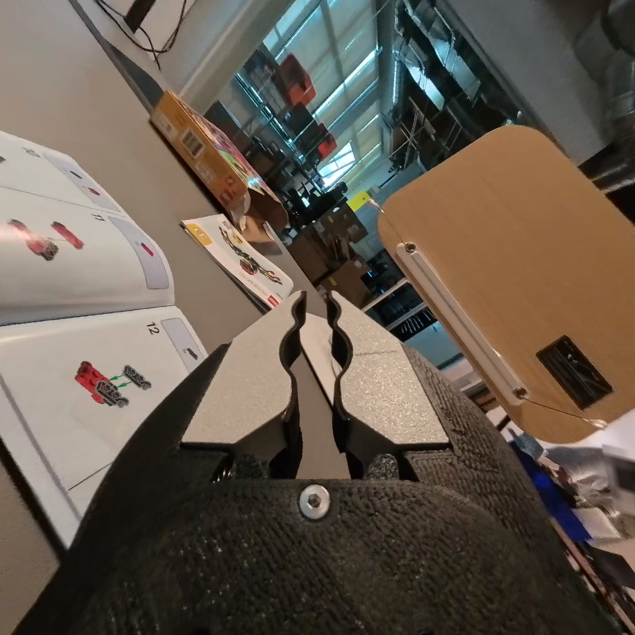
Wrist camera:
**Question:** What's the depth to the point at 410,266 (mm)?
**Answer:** 309

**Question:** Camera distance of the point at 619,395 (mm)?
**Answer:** 278

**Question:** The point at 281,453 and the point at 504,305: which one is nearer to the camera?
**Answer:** point at 281,453

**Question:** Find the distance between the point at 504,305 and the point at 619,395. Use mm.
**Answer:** 142

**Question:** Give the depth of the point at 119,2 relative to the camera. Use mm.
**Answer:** 2172

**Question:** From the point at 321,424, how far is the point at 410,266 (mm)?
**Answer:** 201

